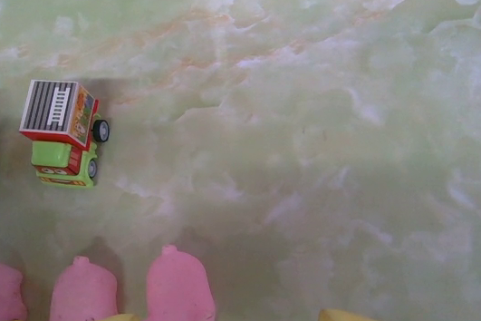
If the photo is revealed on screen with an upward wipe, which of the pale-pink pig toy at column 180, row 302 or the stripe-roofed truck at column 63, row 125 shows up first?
the pale-pink pig toy
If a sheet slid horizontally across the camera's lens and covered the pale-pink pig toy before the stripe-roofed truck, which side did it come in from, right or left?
right
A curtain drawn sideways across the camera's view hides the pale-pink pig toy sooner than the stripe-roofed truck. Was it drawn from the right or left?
right
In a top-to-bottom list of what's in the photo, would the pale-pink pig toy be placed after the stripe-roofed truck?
yes
